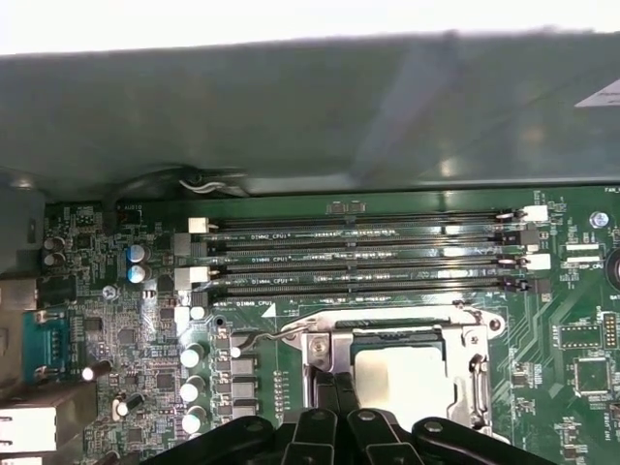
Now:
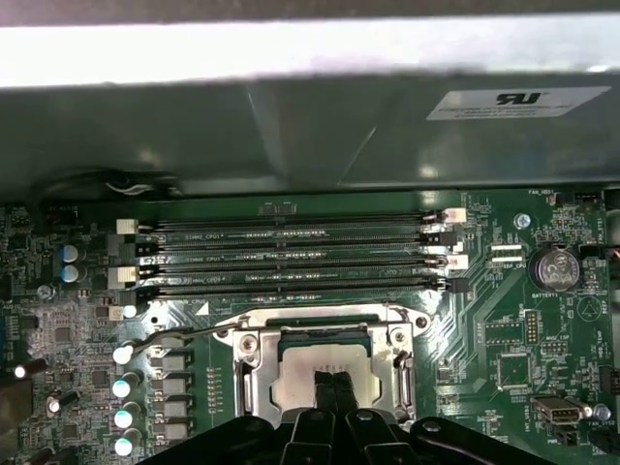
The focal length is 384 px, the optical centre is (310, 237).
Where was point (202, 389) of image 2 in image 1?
[269, 394]
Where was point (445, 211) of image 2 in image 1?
[523, 209]
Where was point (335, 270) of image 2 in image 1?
[406, 271]
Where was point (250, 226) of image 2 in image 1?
[319, 225]
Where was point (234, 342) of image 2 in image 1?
[304, 345]
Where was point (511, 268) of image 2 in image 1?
[588, 269]
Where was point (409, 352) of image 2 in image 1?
[484, 355]
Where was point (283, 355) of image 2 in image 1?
[355, 358]
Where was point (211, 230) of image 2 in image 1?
[278, 229]
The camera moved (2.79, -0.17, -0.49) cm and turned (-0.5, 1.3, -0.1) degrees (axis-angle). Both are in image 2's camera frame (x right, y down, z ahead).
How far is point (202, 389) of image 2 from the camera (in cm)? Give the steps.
In image 1: (269, 394)
Lens distortion: small
With the camera's turn undone = (269, 394) rotated by (0.5, -1.3, 0.1) degrees = (260, 390)
Disparity in x = 260 - 202 = 58 px
Pixels from centre = 260 - 310 = -50 px
Depth = (focal length × move right - pixels from centre × move ahead) / disparity = (384 × 2.79 - (-50) × (-0.49)) / 58 = (1071.36 - 24.5) / 58 = 1046.86 / 58 = 18.0 cm
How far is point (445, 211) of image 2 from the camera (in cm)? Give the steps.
In image 1: (523, 209)
Lens distortion: small
With the camera's turn undone = (523, 209) rotated by (0.5, -1.3, 0.1) degrees = (512, 206)
Disparity in x = 512 - 445 = 67 px
Pixels from centre = 512 - 310 = 202 px
Depth = (focal length × move right - pixels from centre × move ahead) / disparity = (384 × 2.79 - 202 × (-0.49)) / 67 = (1071.36 - (-98.98)) / 67 = 1170.34 / 67 = 17.5 cm
